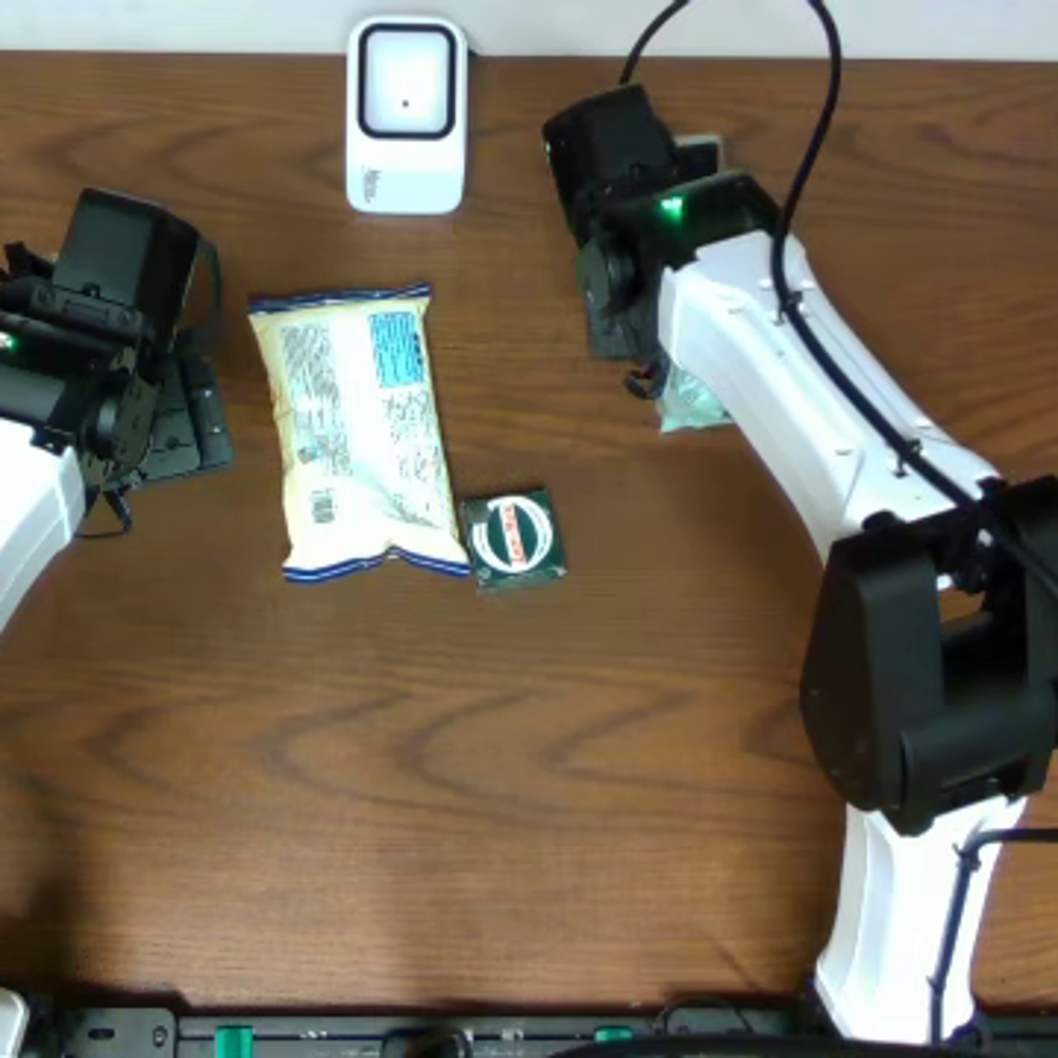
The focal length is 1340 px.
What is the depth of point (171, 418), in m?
0.713
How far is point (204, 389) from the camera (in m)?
0.741
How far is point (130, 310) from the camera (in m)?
0.584
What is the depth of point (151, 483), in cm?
71.1
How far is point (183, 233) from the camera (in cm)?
61.4
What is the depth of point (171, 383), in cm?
71.3
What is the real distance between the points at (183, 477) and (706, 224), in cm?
29.3
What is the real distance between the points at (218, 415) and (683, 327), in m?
0.257
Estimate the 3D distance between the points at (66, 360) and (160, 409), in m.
0.184
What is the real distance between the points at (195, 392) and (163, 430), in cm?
3.9
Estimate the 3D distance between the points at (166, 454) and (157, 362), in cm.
4.8
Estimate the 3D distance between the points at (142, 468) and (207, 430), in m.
0.046
